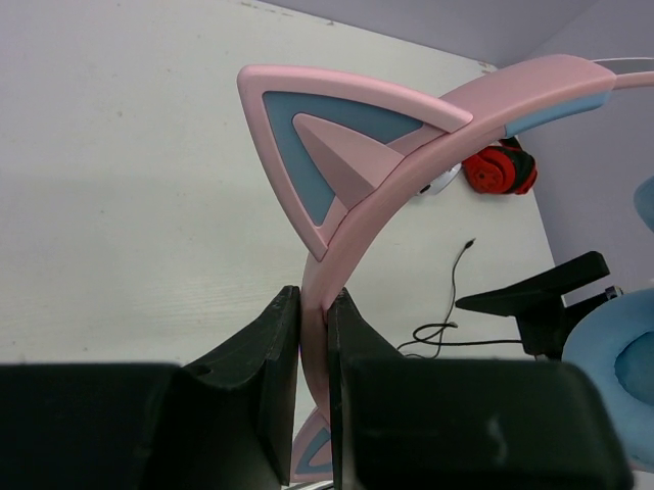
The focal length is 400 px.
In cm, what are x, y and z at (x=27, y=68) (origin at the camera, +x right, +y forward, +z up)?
(-35.0, 45.6, 21.0)

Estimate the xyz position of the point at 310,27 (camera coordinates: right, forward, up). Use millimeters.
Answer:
(-34, 681, 385)

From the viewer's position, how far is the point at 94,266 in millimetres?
434

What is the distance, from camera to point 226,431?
0.054 m

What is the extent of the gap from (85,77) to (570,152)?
849 millimetres

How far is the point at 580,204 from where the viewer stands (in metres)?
0.781

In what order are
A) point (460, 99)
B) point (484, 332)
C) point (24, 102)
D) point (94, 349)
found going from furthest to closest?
point (484, 332), point (24, 102), point (94, 349), point (460, 99)

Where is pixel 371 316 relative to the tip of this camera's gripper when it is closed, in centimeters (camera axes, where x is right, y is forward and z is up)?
(6.6, 42.9, -8.0)

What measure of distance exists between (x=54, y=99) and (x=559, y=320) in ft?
1.915

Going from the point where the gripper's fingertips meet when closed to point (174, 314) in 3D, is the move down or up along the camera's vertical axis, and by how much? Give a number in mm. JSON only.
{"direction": "down", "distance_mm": 58}

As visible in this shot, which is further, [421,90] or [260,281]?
[421,90]

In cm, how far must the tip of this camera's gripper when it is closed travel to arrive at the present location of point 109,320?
36.6

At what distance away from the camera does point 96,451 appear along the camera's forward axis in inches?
1.18

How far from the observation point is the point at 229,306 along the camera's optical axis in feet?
1.605

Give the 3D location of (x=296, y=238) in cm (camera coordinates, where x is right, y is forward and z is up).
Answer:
(-4.6, 55.8, 1.7)

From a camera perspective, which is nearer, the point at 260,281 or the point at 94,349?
the point at 94,349

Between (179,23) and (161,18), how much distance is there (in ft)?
0.076

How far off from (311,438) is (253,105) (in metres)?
0.119

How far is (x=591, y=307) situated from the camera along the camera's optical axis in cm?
33.4

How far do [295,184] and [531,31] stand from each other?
935 millimetres

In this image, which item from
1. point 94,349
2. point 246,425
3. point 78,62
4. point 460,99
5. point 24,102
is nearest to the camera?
point 246,425

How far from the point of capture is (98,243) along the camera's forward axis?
442mm

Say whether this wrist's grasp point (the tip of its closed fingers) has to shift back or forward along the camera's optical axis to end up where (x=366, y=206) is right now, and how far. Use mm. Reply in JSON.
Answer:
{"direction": "back", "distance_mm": 39}

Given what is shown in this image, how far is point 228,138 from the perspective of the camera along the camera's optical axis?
552 mm

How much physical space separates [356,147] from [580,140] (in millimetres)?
858

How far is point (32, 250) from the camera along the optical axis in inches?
16.17

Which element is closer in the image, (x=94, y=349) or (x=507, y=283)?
(x=94, y=349)
